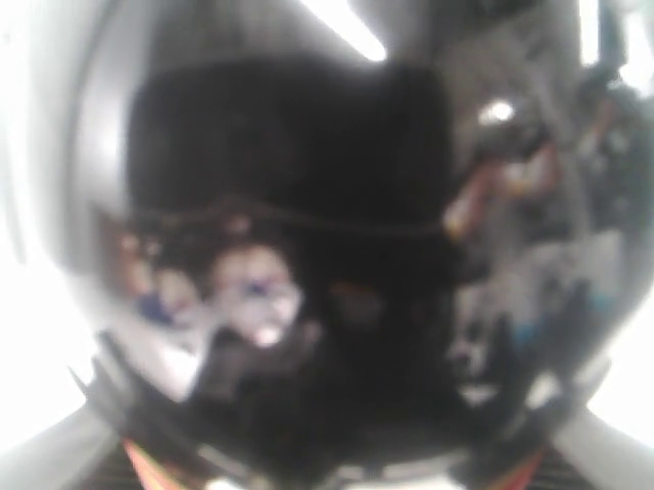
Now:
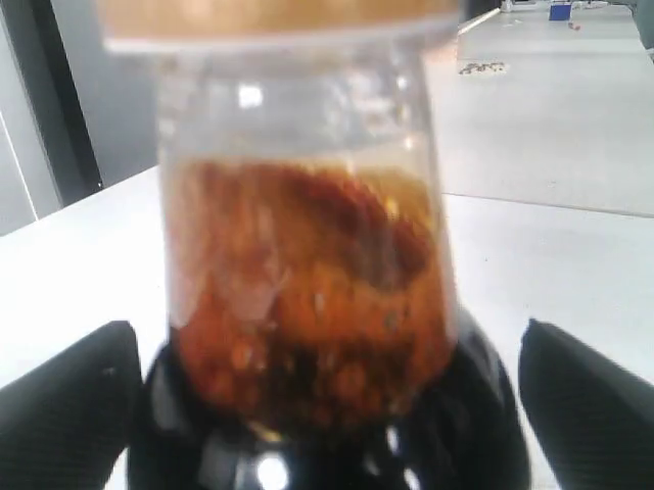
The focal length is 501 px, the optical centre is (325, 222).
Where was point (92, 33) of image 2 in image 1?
out of view
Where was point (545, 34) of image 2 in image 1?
out of view
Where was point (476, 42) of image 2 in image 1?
out of view
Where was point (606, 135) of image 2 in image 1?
out of view
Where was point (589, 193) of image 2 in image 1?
out of view
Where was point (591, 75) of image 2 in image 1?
out of view
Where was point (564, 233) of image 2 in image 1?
out of view
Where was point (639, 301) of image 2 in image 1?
out of view
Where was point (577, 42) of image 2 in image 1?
out of view
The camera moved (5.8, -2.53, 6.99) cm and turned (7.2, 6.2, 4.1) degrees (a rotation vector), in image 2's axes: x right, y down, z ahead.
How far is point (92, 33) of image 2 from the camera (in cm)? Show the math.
Match in image 1: out of view, so can't triangulate
Depth ≈ 96.1 cm
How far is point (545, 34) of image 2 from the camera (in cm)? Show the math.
Match in image 1: out of view, so can't triangulate
Depth ≈ 174.6 cm
